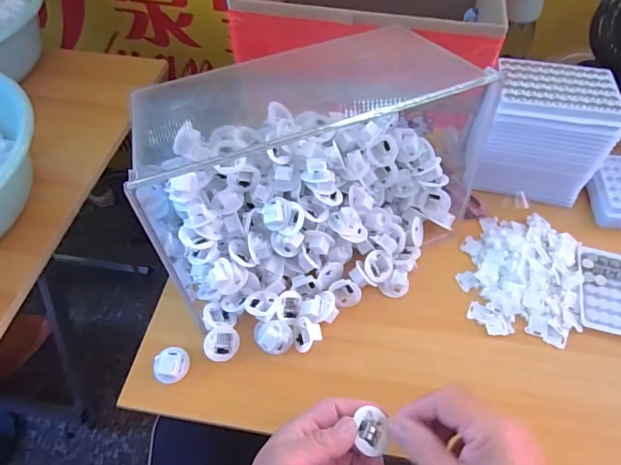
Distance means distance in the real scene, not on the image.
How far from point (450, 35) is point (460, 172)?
0.459 feet

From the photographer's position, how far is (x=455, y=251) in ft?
1.576

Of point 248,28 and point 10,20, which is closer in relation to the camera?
point 248,28

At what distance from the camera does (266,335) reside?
409 mm

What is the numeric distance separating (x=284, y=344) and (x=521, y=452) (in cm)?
21.4

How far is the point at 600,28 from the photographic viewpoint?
1.757 feet

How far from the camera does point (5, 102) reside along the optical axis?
0.567 meters

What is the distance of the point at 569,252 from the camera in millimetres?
466

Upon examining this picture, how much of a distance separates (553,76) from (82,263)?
0.964 metres

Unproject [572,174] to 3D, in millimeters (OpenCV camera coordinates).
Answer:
(284, -64, 468)

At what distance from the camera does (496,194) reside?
49.9 cm

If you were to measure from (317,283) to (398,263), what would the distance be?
8.9cm

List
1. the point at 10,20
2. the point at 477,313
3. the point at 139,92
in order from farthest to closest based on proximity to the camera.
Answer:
the point at 10,20
the point at 477,313
the point at 139,92

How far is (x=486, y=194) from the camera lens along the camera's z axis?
1.643 feet

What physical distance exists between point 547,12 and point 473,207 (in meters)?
0.428

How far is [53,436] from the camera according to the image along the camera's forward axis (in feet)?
2.849

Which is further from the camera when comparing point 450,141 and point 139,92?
point 450,141

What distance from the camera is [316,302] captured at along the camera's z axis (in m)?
0.424

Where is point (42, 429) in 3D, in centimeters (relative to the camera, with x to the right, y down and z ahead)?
(-53.0, 39.1, 87.5)

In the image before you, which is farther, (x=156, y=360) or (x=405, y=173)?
(x=405, y=173)

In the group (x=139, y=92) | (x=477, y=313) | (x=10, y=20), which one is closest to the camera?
(x=139, y=92)

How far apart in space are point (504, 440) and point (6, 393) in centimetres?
98.3

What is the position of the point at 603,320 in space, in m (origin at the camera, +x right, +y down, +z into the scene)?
(0.290, 0.087, 0.426)
